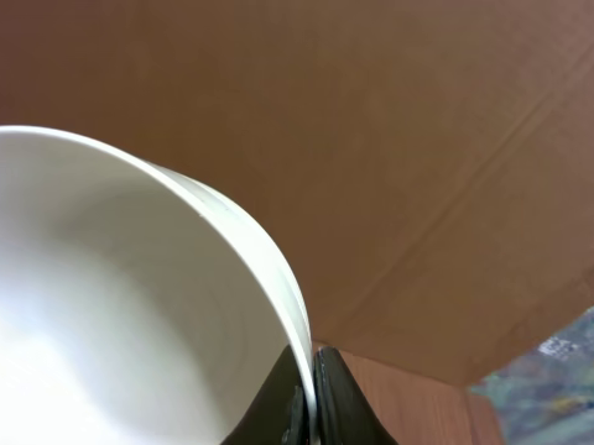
Tell me if the white bowl located at (x=78, y=297) is nearer to the camera than 20 cm.
Yep
how far away is the white bowl located at (x=78, y=297) from the spot at pixel (x=328, y=231)
Report lengths in centimetres.
25.6
From this vantage point, how far off is the spot at pixel (x=411, y=203)? Report lengths in centimetres.
34.2
How far is the spot at pixel (x=316, y=79) from me, looking through this camera? Report lengths in centimetres.
28.8
Which is the more faraway one, the spot at pixel (x=451, y=278) or the spot at pixel (x=3, y=336)?
spot at pixel (x=451, y=278)
Which is more close to camera, the spot at pixel (x=547, y=403) or the spot at pixel (x=328, y=231)?
spot at pixel (x=328, y=231)
